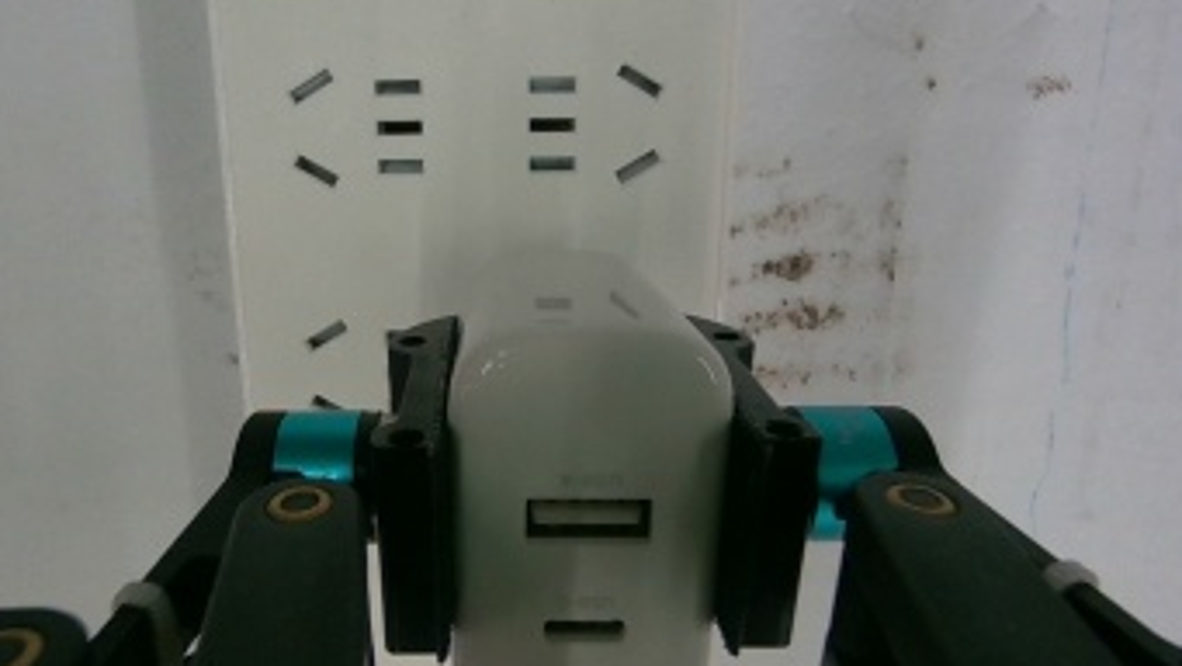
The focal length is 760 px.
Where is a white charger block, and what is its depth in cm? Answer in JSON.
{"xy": [591, 390], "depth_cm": 7.7}
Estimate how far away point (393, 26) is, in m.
0.12
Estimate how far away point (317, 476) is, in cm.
8.1
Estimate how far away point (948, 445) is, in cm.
16.7
